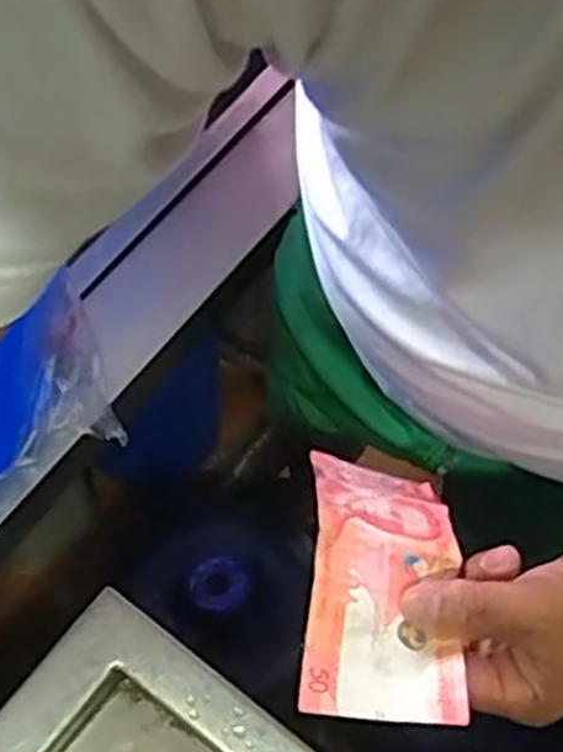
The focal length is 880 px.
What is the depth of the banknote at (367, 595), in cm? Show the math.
Edge pixels: (396, 476), (382, 722)
Real span ≈ 11.1 cm
Apparent span = sqrt((396 - 382)^2 + (722 - 476)^2) = 246 px
Depth = focal length * real span / apparent span = 880 * 11.1 / 246 = 39.7 cm
